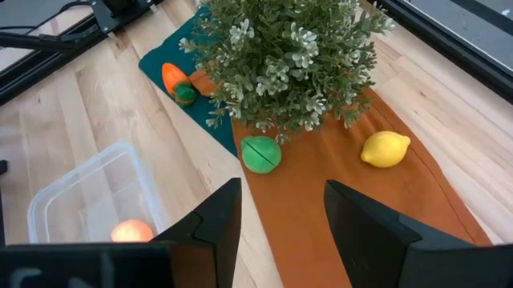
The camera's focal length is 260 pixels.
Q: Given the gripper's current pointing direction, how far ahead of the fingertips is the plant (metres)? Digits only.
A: 0.129
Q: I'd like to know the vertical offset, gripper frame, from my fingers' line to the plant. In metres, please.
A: 0.051 up
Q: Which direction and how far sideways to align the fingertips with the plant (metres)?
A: 0.015 right
